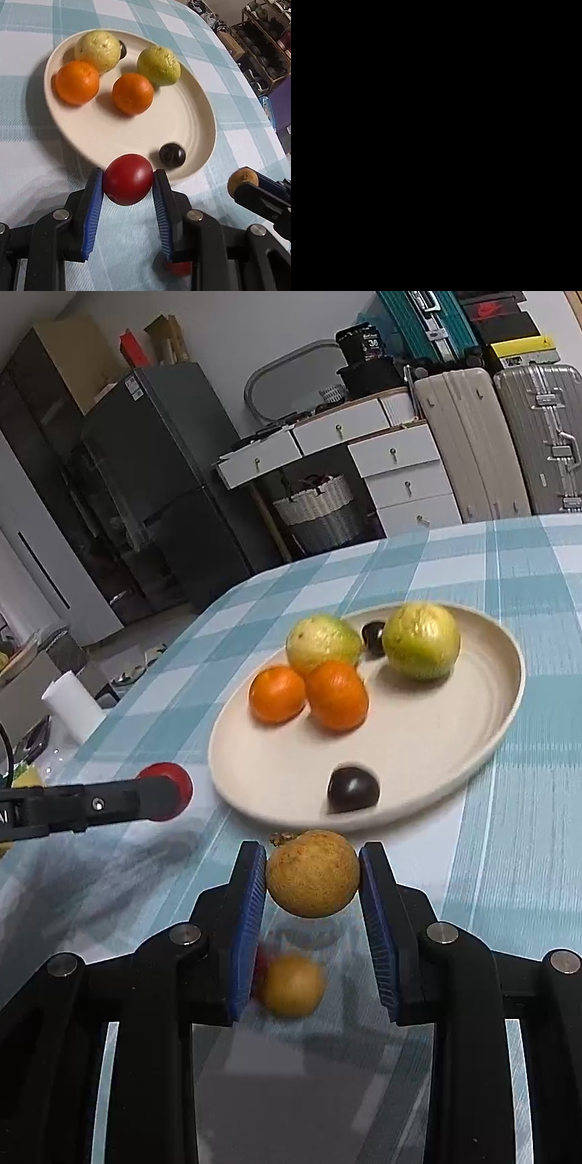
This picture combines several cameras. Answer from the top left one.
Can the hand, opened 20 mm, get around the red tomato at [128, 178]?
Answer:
no
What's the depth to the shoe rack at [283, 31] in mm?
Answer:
1347 mm
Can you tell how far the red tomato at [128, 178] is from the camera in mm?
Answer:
120 mm
